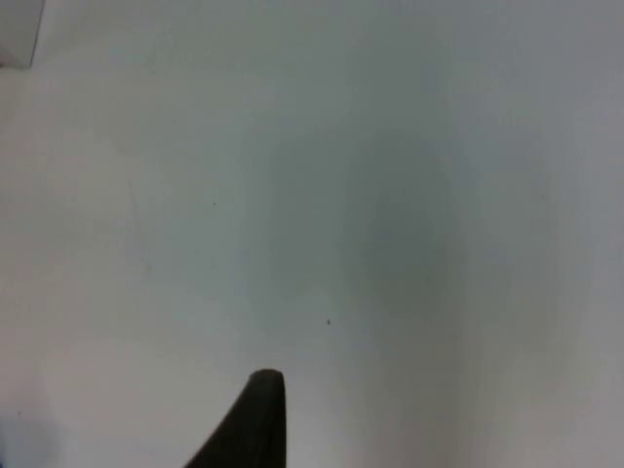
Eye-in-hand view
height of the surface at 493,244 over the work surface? around 0 millimetres
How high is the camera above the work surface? around 352 millimetres
